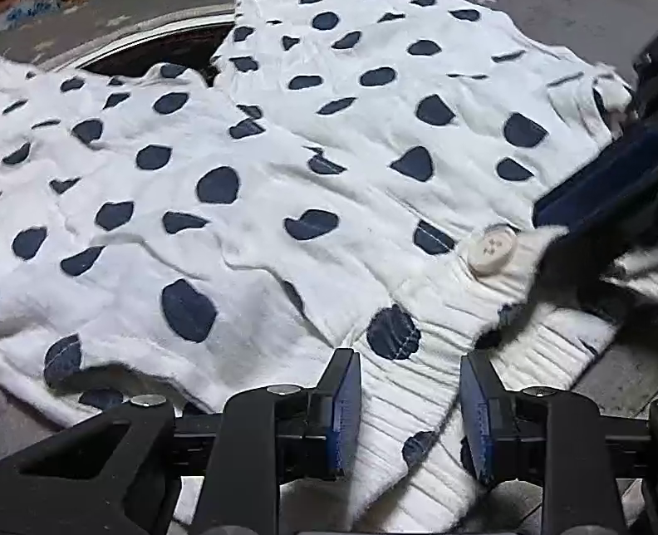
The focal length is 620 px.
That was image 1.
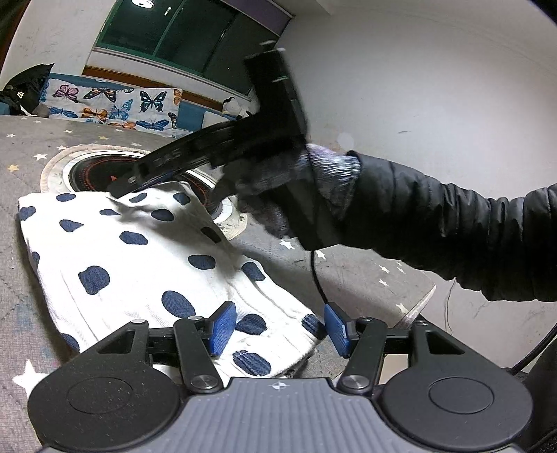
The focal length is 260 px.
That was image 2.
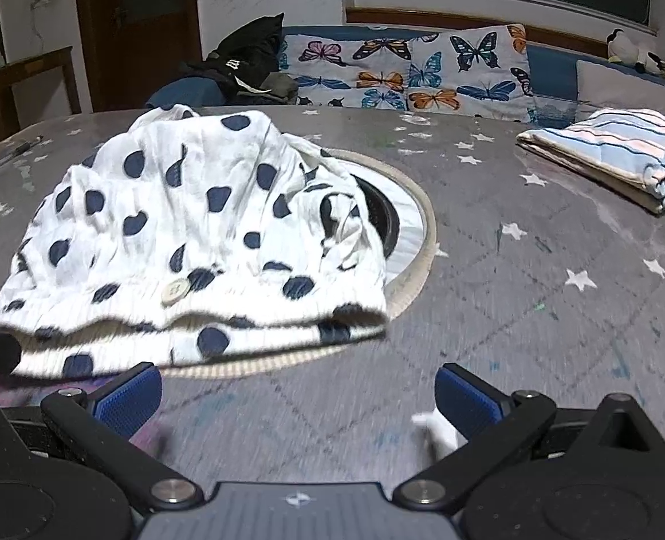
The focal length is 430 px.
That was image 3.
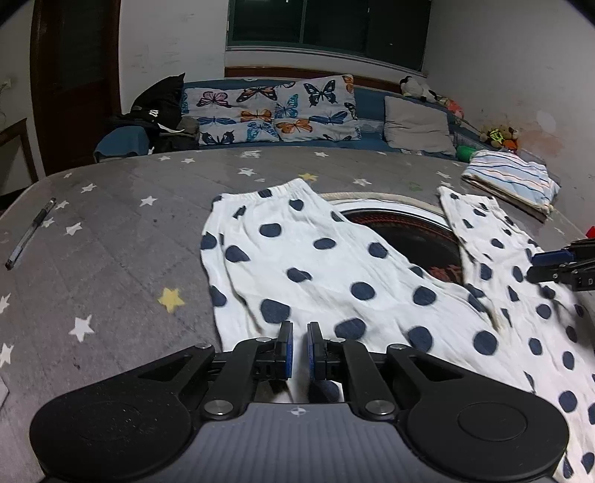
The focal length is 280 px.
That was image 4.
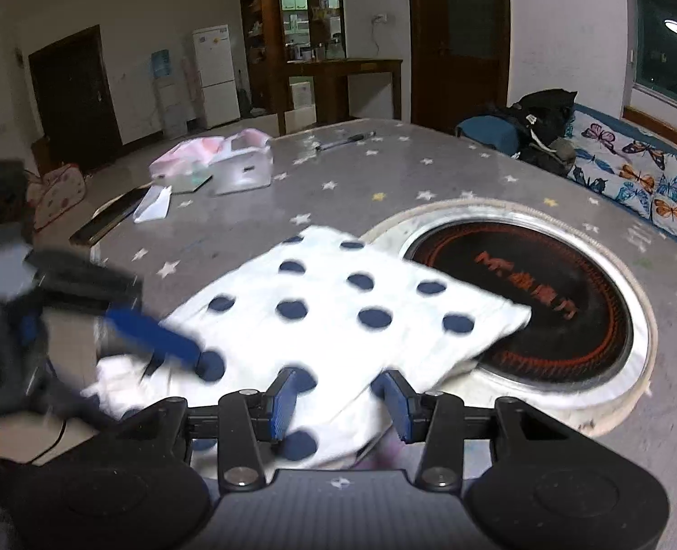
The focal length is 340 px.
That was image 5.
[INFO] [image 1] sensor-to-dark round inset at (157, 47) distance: 44.6 cm
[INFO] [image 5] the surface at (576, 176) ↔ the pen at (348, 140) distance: 135.8 cm
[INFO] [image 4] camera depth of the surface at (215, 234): 23.8 cm
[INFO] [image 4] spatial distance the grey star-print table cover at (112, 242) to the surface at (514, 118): 250.1 cm
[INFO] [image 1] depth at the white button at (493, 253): 18.2 cm
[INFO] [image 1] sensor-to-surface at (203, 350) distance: 17.2 cm
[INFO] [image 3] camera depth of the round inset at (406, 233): 29.3 cm
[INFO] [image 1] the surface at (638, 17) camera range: 38.6 cm
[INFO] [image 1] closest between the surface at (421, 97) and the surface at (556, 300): The surface at (556, 300)
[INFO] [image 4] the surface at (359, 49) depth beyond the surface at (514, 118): 70.7 cm
